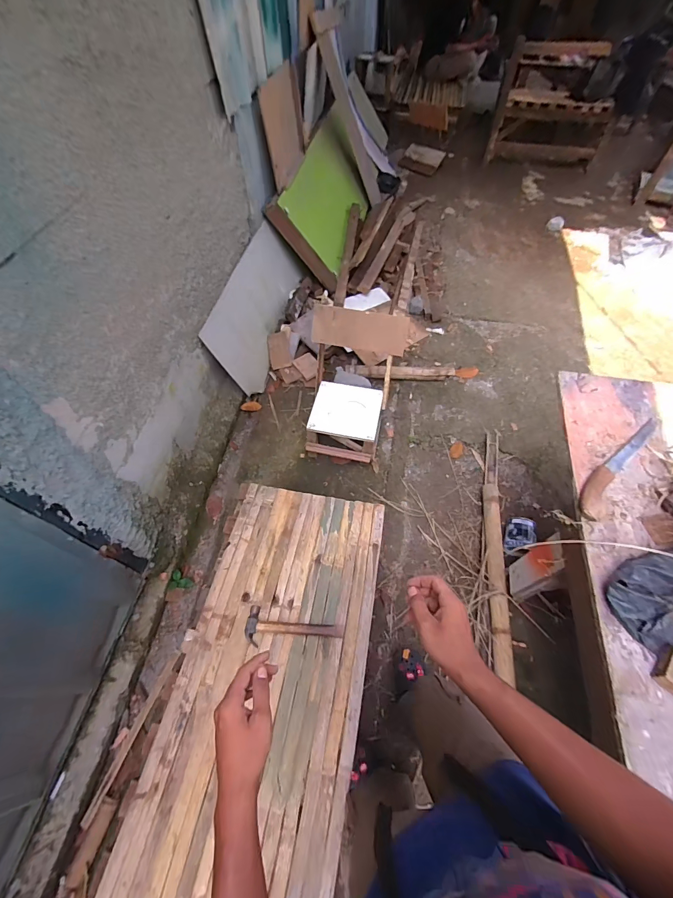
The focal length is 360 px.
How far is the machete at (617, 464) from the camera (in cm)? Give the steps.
Opposite edges: (652, 417), (585, 518)
Physical span ≈ 27.9 cm
Span in pixels = sqrt((652 - 585)^2 + (518 - 417)^2) = 121 px
Depth = focal length * physical span / span in pixels = 360 * 27.9 / 121 = 83.0 cm
